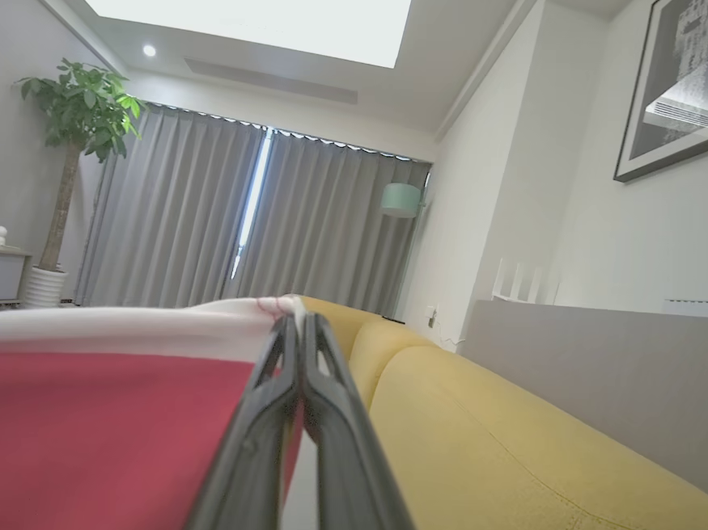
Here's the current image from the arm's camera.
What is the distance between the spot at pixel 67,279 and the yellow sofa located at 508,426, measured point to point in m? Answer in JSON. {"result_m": 3.92}
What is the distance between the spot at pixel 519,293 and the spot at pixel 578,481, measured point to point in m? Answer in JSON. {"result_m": 1.29}
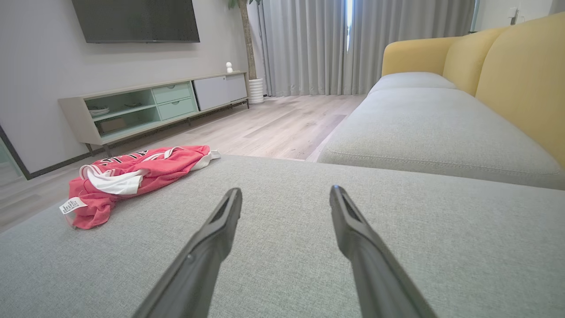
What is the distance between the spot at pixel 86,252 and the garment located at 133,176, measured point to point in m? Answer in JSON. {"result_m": 0.14}
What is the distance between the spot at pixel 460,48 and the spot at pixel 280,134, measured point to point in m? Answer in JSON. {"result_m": 1.53}
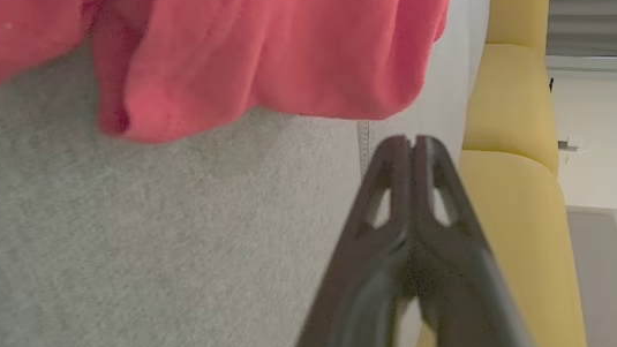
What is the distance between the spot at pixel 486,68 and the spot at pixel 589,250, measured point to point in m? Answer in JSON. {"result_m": 0.96}
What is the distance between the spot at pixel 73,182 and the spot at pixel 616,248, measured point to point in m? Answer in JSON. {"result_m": 1.91}
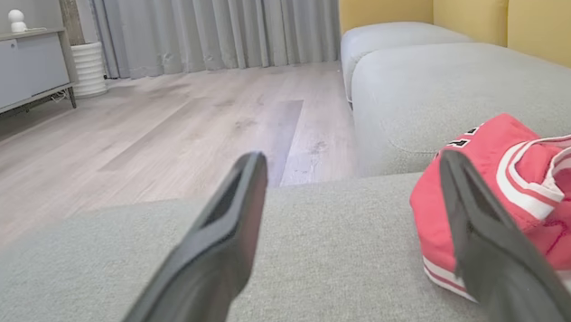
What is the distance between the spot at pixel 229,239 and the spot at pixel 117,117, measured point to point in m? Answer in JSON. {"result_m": 2.66}
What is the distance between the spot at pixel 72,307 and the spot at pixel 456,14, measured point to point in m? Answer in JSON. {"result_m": 2.22}
